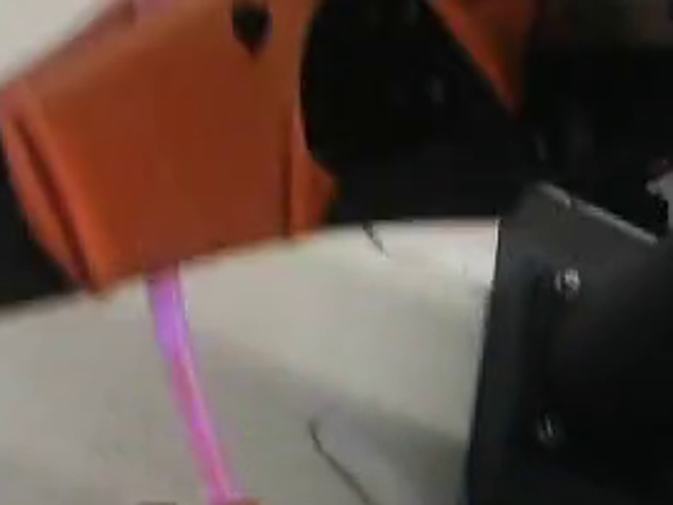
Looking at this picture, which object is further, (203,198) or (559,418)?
(559,418)

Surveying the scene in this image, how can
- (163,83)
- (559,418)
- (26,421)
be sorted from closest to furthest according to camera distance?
1. (163,83)
2. (26,421)
3. (559,418)

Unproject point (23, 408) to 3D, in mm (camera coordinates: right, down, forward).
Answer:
(-94, 47, 364)

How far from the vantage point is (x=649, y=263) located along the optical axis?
1.265 ft

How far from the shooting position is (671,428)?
16.01 inches

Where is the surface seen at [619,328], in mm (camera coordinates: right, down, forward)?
(86, 24, 394)

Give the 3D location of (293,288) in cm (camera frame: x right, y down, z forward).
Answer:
(-1.5, 1.3, 43.9)

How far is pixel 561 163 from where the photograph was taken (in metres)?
0.19

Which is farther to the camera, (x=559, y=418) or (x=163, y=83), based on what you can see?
(x=559, y=418)

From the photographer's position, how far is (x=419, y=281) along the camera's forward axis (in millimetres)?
468

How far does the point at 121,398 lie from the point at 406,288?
0.418 ft

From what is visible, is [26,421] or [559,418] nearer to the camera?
[26,421]

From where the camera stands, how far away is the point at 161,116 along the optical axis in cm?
17.9

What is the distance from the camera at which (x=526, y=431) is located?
41.7 centimetres

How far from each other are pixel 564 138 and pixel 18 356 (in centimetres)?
22.9

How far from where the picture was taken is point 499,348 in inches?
17.13

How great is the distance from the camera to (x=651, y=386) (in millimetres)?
394

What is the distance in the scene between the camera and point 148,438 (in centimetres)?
37.9

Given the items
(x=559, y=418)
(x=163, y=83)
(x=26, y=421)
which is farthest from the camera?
(x=559, y=418)

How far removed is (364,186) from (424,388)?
0.843 ft

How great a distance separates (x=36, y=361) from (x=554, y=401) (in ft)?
0.56

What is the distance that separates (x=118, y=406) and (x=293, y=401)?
6.2 centimetres

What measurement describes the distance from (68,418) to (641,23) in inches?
9.46
